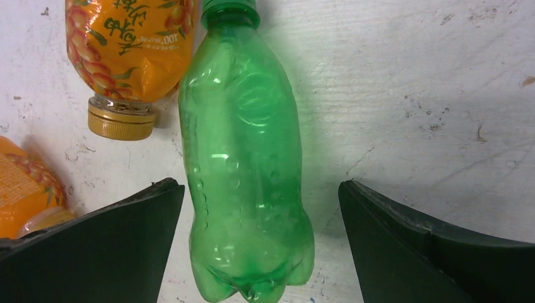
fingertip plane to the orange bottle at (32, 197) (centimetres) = 3.2
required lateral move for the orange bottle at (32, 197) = left
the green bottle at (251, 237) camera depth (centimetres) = 11.9
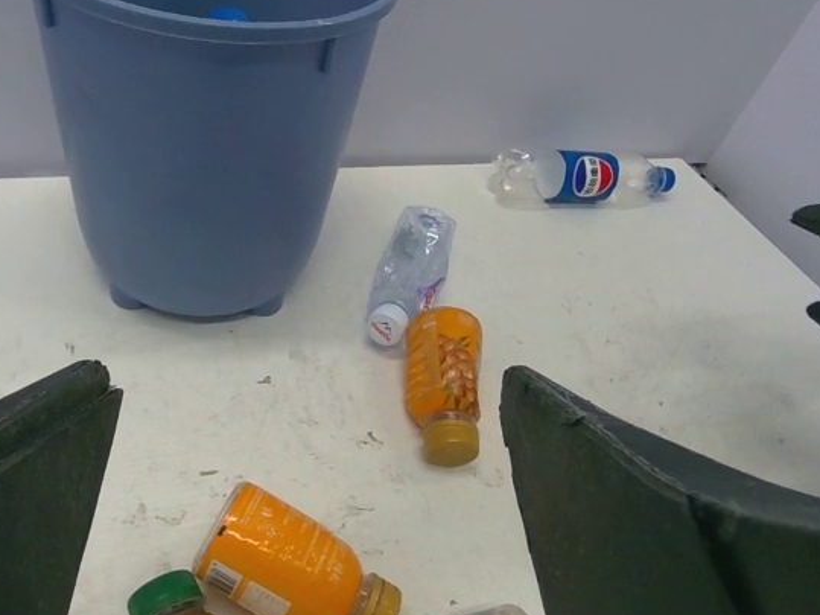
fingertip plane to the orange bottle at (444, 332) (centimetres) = 22.2
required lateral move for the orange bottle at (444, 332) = right
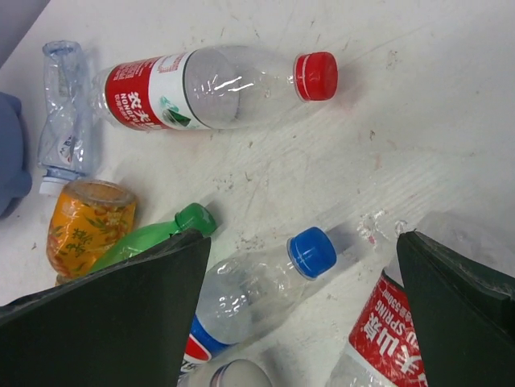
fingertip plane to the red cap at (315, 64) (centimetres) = 12.6
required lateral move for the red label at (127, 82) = left
